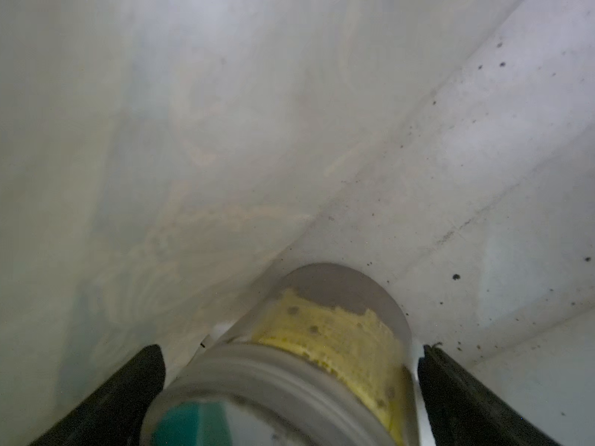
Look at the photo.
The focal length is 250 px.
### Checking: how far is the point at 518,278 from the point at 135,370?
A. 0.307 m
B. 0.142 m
B. 0.142 m

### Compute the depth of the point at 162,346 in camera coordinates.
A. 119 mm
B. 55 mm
A. 119 mm

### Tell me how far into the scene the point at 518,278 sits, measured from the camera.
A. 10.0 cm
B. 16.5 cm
A. 10.0 cm

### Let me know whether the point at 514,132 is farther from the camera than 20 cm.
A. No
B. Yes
A. No

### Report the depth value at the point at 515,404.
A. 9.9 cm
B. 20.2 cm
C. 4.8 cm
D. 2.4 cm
A. 9.9 cm

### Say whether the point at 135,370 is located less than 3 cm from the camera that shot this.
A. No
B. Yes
A. No

